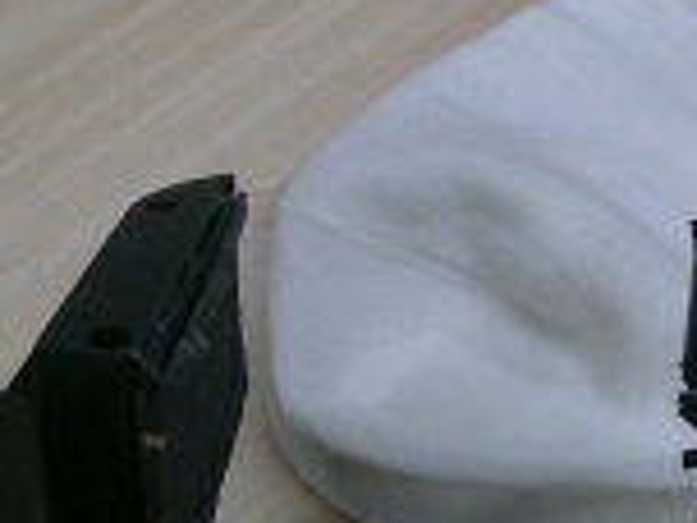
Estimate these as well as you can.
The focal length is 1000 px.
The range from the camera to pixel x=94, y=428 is 0.072 metres.
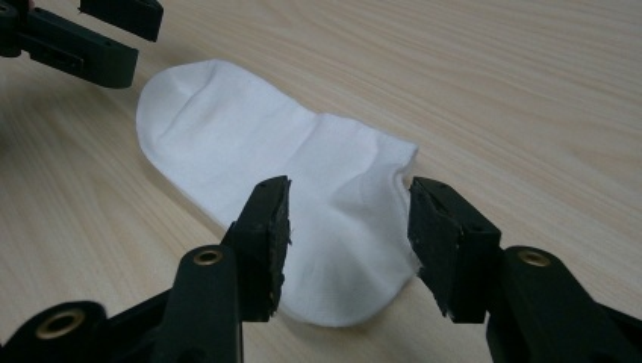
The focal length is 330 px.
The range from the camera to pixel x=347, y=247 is 0.137 metres.
